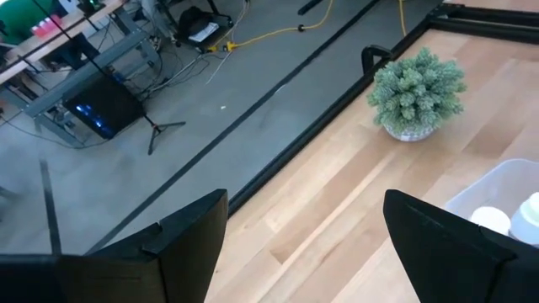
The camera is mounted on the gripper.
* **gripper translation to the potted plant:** Right by 0.213 metres, up by 0.016 metres, forward by 0.333 metres.
